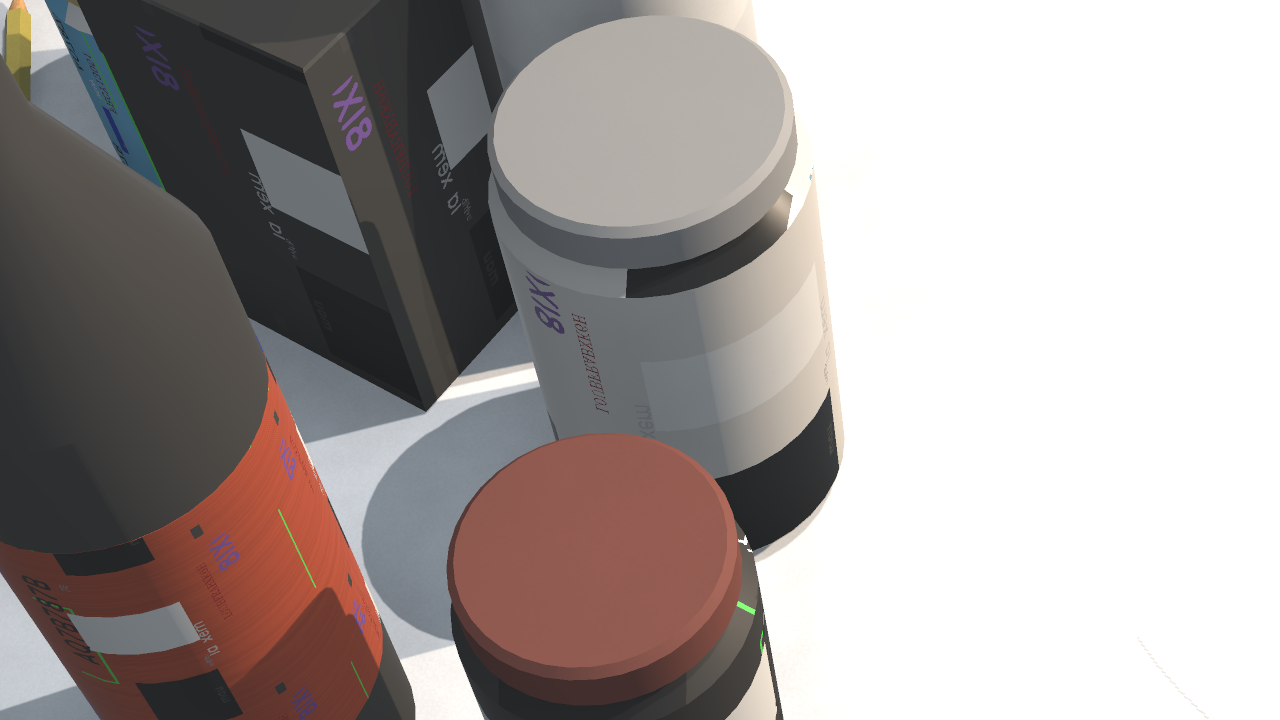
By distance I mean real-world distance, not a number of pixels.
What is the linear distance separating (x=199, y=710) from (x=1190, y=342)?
31.1 cm

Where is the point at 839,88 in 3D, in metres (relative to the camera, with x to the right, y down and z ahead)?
(0.068, -0.092, 0.730)

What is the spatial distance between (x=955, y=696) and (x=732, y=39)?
0.186 meters

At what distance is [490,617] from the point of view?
47.5 centimetres

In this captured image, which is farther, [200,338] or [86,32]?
[86,32]

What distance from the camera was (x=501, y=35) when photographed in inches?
23.46

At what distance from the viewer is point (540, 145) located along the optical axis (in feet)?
1.739

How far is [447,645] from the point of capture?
0.613 meters

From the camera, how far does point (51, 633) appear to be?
1.648 feet

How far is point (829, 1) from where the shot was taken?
2.484 feet

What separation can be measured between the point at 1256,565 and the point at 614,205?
0.701 ft

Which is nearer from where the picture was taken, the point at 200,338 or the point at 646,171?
the point at 200,338

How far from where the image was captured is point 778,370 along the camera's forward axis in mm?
560

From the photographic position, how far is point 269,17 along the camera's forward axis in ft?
1.866

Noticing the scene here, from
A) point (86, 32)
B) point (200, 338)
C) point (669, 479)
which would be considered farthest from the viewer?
point (86, 32)

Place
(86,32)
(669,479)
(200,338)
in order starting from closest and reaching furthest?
(200,338) → (669,479) → (86,32)

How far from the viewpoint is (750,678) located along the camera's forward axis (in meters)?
0.497

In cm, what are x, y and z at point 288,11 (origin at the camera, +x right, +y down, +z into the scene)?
(-9.3, -9.2, 56.9)

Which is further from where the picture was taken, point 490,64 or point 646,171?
point 490,64

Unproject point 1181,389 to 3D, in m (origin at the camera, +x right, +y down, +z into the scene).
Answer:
(0.159, 0.009, 0.633)

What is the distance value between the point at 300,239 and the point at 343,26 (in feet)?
0.291

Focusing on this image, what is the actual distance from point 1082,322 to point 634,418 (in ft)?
0.544

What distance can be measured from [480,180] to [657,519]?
186 millimetres
